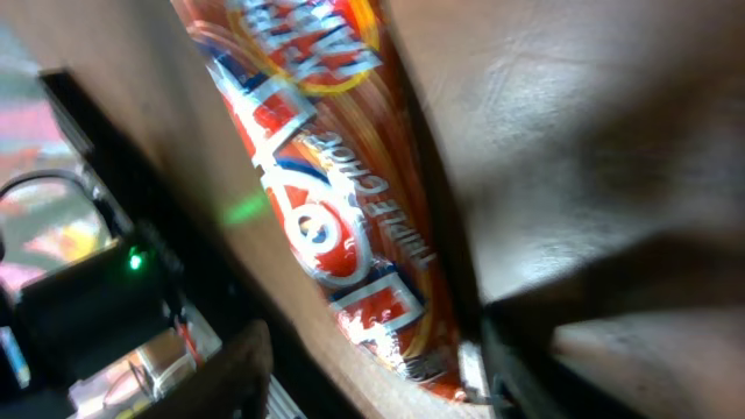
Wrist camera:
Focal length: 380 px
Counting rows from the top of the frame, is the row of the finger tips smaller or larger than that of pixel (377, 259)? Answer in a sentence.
The row number is larger for the finger tips.
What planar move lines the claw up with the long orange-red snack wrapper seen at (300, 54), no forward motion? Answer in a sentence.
You point straight at the long orange-red snack wrapper after moving 14 millimetres left and 68 millimetres up.
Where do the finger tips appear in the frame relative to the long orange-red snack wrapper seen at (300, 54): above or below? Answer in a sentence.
In the frame, the finger tips are below the long orange-red snack wrapper seen at (300, 54).
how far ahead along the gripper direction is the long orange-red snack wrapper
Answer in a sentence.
The remaining forward travel before the fingers are even with the long orange-red snack wrapper is 11 millimetres.
